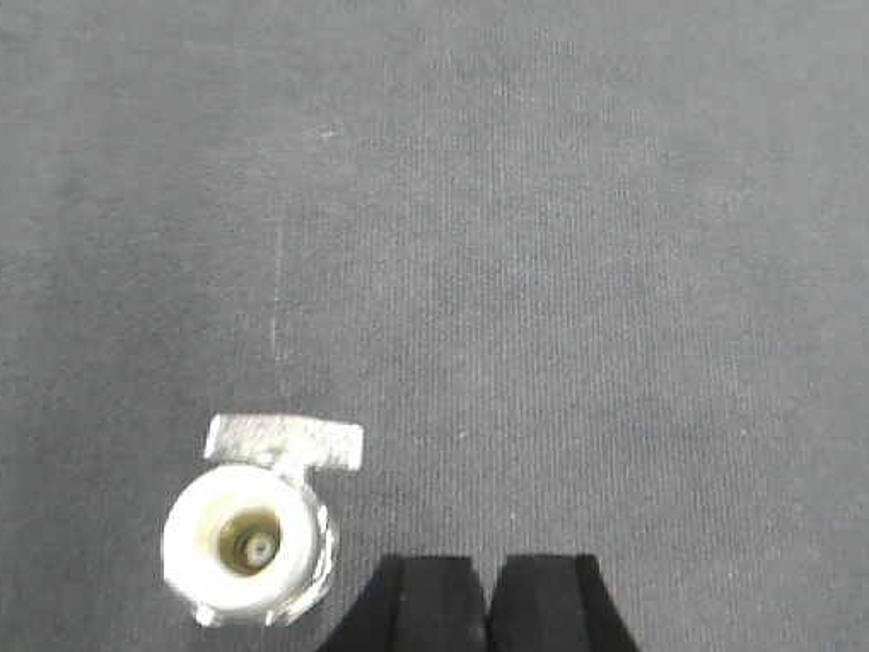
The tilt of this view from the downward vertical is 21 deg.
